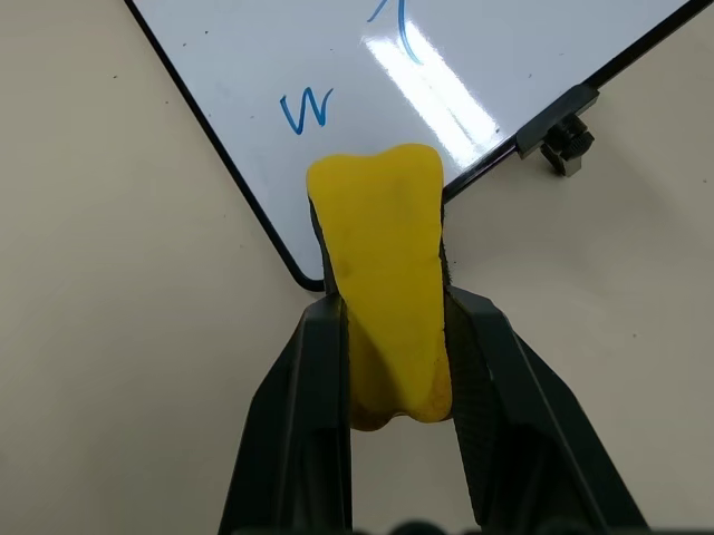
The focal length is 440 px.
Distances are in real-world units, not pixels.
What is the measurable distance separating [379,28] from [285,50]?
48 millimetres

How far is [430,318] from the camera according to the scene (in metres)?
0.091

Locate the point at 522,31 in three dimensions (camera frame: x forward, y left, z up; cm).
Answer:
(17.3, -6.8, 9.4)

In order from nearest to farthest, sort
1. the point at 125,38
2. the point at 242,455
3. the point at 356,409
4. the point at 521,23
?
the point at 242,455 < the point at 356,409 < the point at 521,23 < the point at 125,38

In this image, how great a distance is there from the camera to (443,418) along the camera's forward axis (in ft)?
0.292

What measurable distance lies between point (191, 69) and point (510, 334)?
0.222 meters

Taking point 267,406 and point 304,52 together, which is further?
point 304,52

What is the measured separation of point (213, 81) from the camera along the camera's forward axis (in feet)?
0.732

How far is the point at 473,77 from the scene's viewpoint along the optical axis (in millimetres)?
178

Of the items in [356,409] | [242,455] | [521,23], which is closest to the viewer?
[242,455]

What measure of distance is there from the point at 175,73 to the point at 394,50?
0.119 m

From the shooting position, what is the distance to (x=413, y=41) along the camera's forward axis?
18.8 cm

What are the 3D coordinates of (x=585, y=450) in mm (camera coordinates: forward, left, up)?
(61, -33, -26)

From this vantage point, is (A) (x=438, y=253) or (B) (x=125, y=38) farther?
(B) (x=125, y=38)

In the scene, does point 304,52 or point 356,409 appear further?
point 304,52

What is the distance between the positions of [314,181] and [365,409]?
51 millimetres

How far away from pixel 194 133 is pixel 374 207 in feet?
0.543

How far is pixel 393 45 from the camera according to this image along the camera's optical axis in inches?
7.53

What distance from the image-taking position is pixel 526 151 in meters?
0.169

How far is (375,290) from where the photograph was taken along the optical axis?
0.092m

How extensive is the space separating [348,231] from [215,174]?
0.480 feet

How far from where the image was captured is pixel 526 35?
172mm

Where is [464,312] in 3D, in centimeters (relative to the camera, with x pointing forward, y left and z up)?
(8.1, -2.1, -0.8)
